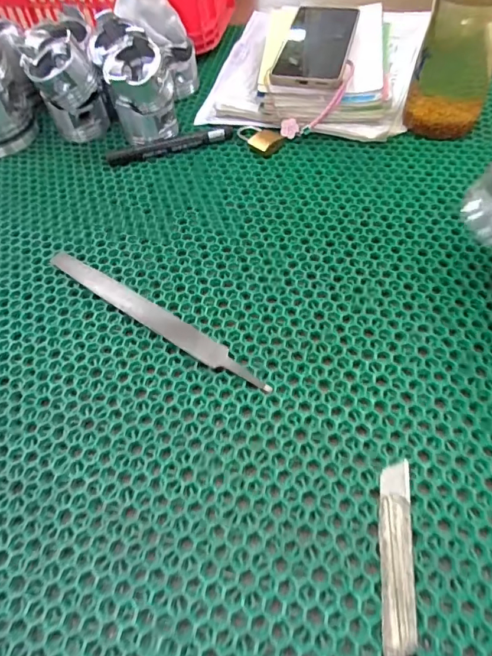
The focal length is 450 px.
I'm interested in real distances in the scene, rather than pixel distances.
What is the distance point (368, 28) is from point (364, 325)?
40.5 cm

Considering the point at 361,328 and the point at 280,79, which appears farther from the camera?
the point at 280,79

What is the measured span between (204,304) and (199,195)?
14.2 centimetres

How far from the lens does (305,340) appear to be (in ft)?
1.18

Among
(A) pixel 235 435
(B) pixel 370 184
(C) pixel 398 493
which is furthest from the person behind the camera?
(B) pixel 370 184

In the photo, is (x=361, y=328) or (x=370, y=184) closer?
(x=361, y=328)

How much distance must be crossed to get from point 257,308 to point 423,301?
13.6cm

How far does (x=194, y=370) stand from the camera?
1.151 feet

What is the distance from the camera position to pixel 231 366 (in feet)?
1.14

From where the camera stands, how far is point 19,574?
28.0 cm

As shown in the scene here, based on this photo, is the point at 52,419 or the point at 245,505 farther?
the point at 52,419

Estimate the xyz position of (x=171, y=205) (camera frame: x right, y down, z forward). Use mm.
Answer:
(-75, -123, 457)

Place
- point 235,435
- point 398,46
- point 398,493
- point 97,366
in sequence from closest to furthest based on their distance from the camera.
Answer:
point 398,493 → point 235,435 → point 97,366 → point 398,46

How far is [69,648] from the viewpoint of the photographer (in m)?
0.26

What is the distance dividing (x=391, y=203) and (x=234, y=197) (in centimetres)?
15.7

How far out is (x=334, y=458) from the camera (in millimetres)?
304

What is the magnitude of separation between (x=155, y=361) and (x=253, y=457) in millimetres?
110

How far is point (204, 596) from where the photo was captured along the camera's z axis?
0.869 ft

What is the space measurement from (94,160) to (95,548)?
404mm

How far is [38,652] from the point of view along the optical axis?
0.26 meters

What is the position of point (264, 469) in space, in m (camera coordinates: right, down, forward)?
(0.013, 0.094, 0.303)

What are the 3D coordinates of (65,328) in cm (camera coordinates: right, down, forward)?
(-15.2, 0.0, 38.3)

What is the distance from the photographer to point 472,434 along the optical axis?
307 mm
